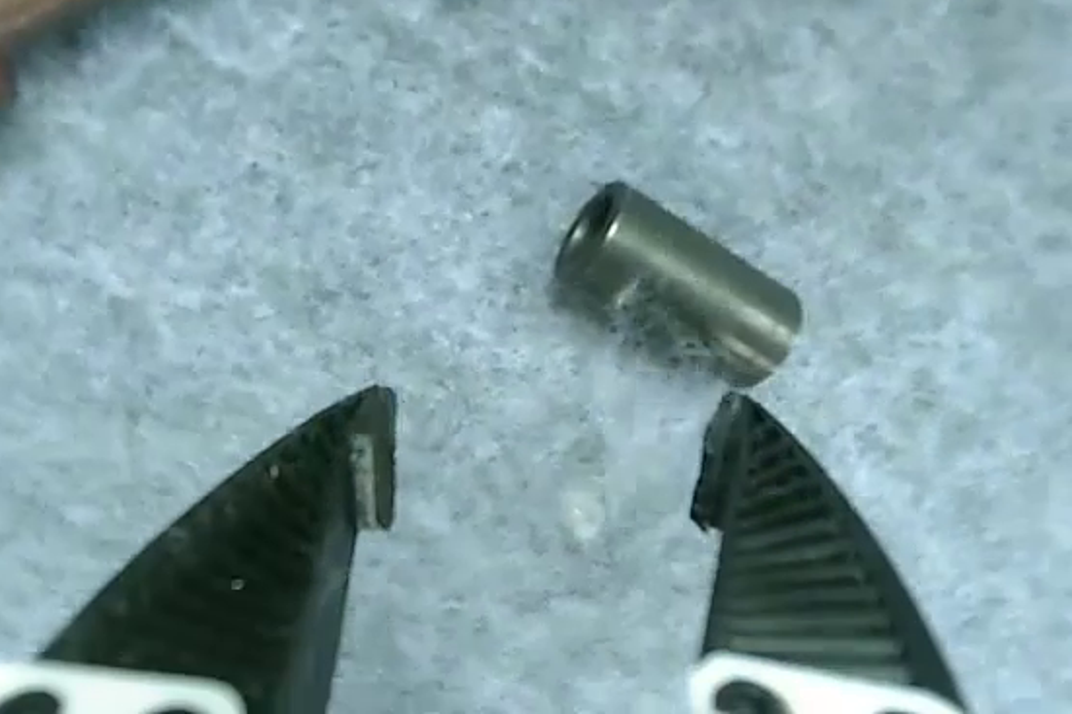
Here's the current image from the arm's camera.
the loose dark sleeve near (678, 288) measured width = 0.018 m
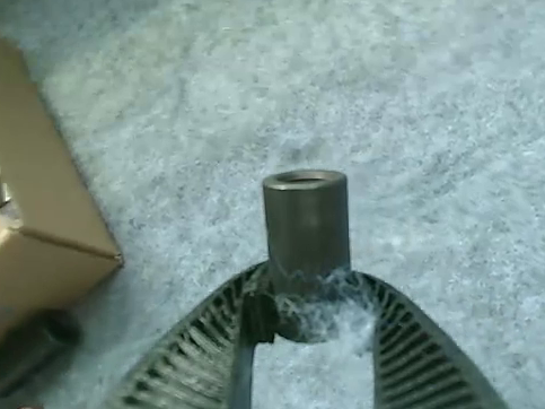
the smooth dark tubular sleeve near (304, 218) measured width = 0.017 m
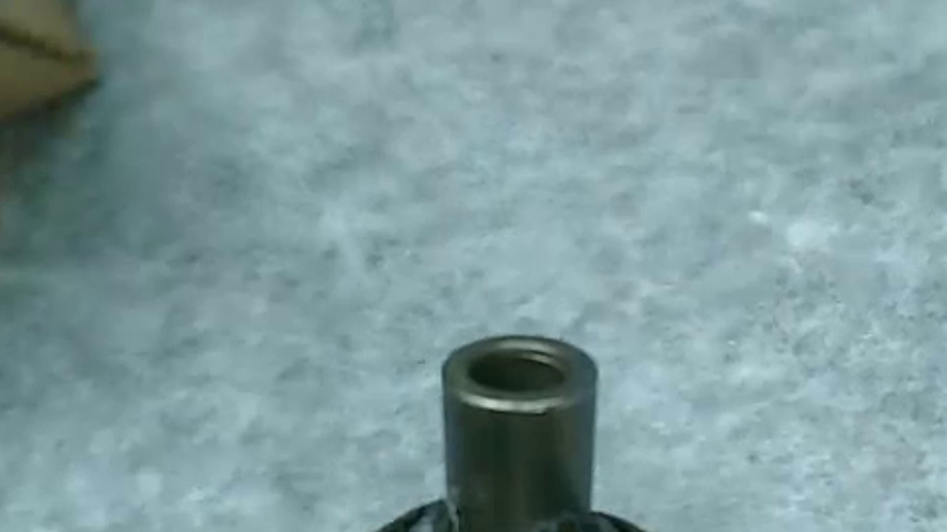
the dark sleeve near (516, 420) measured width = 0.018 m
